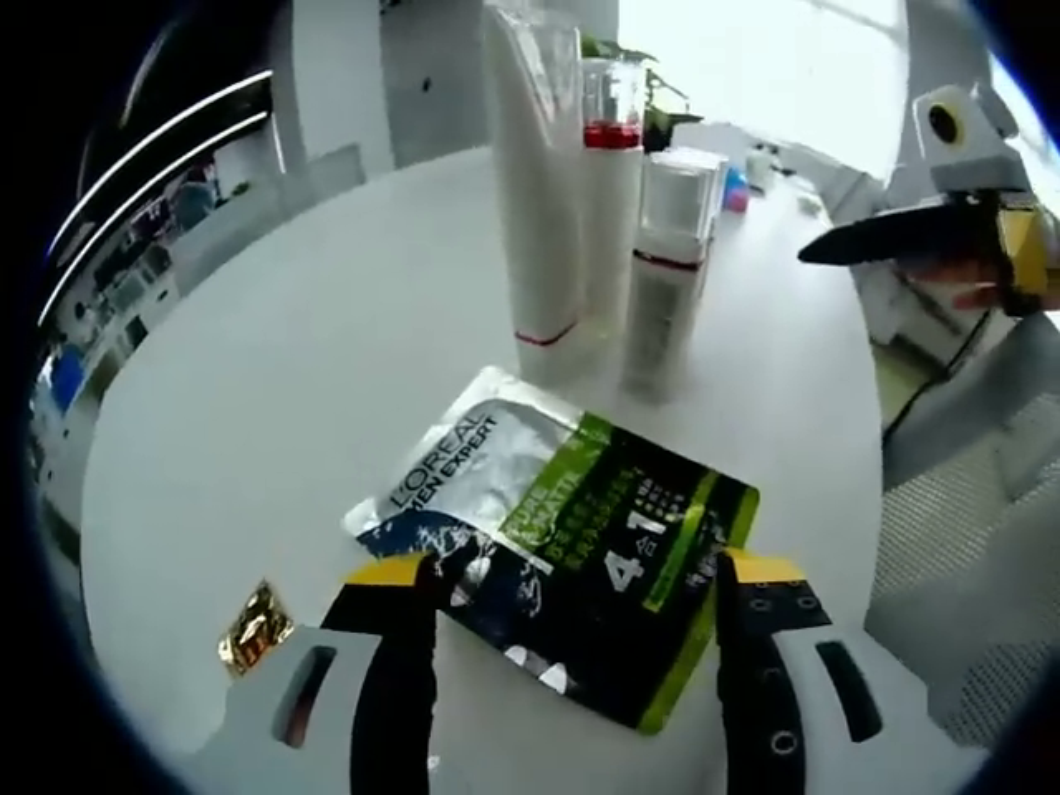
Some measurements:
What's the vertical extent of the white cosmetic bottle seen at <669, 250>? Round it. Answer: I'd say 12 cm.
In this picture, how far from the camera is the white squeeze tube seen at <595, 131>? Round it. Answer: Somewhere near 13 cm.
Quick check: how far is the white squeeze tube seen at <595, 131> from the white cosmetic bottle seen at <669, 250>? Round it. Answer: It's about 7 cm.
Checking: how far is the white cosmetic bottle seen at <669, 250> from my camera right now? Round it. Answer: 12 cm, roughly.
